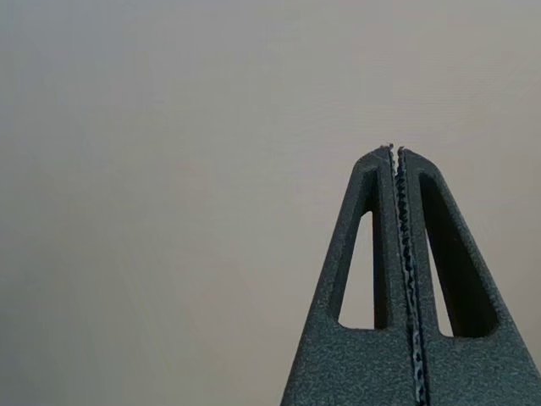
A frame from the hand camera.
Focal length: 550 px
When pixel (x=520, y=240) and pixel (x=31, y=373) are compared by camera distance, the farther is pixel (x=31, y=373).
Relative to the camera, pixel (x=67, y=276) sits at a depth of 68 cm.
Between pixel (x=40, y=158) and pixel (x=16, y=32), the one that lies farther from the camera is pixel (x=40, y=158).
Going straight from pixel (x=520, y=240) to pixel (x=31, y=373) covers 69 cm.
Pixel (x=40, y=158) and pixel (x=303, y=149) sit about 27 cm from each other.
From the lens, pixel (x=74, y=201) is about 61 cm away.
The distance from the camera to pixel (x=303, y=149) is 55 cm.
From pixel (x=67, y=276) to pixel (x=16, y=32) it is 30 cm.
